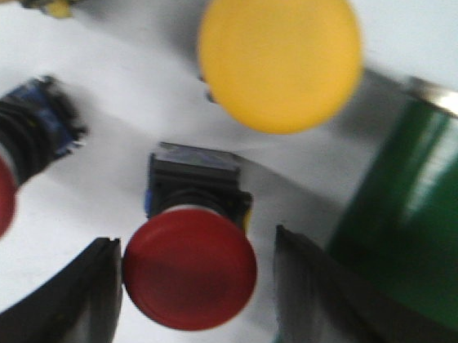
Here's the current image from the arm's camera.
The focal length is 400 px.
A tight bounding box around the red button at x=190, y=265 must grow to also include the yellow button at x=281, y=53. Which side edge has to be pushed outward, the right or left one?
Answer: Right
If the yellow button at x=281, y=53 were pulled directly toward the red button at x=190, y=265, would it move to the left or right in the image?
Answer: Left
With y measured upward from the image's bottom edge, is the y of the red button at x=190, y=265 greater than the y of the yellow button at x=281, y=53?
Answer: No
